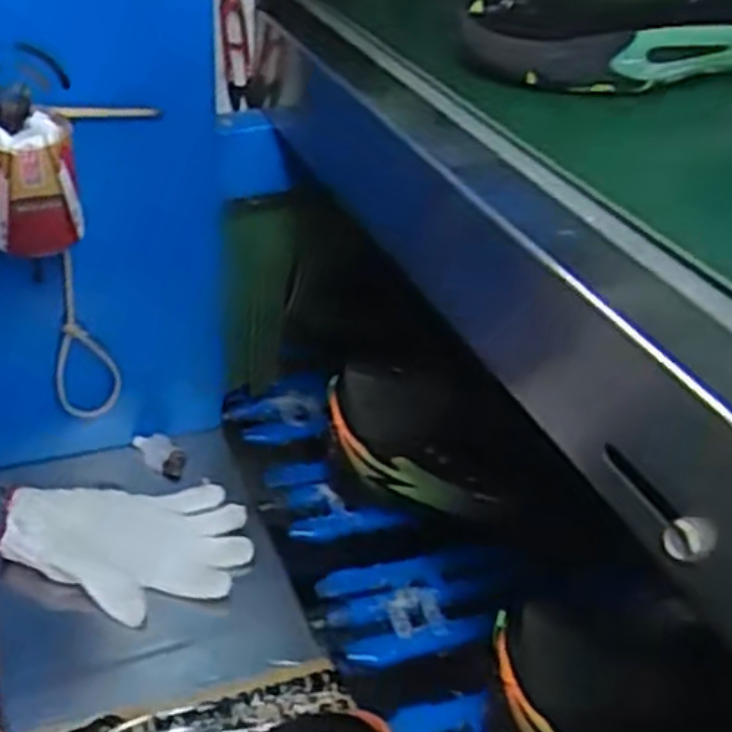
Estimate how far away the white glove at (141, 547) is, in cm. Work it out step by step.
Endpoints: (0, 550), (254, 547)
Real span: about 21.1 cm
Apparent span = sqrt((254 - 0)^2 + (550 - 547)^2) = 254 px
Focal length: about 920 px
Depth = focal length * real span / apparent span = 920 * 21.1 / 254 = 76.4 cm
